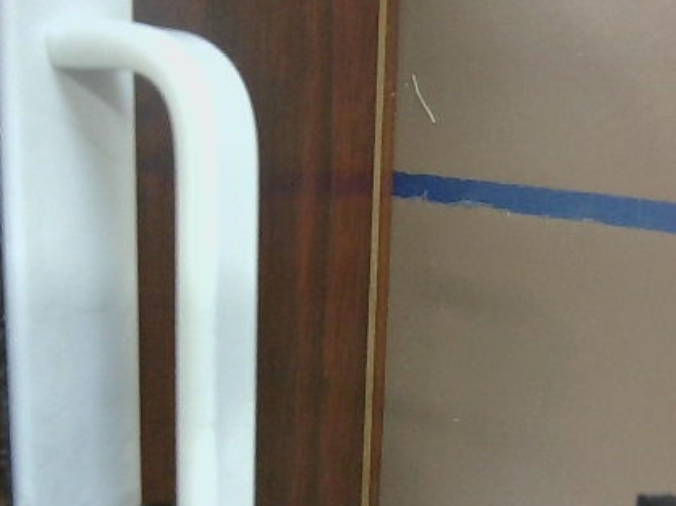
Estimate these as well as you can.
The point at (47, 338) and the point at (319, 393): which of them is farther from the lens? Use a full sentence.
Answer: Comparing how far the point at (47, 338) and the point at (319, 393) are from the camera, the farther is the point at (319, 393).
Between the point at (487, 189) and the point at (65, 136), which is nearer the lens? Use a full sentence.
Answer: Comparing the point at (65, 136) and the point at (487, 189), the smaller distance from the camera belongs to the point at (65, 136).
What's the depth to the point at (544, 379)? I need it in centimetres. Use a full sentence.
Answer: The camera is separated from the point at (544, 379) by 26.2 cm.
Can you tell if the point at (128, 379) is more than 6 cm away from the camera?
Answer: yes
Where along the depth axis is the point at (2, 156), counting from the camera? I need it in centimetres. Use a full sentence.
Answer: The point at (2, 156) sits 11.9 cm from the camera.
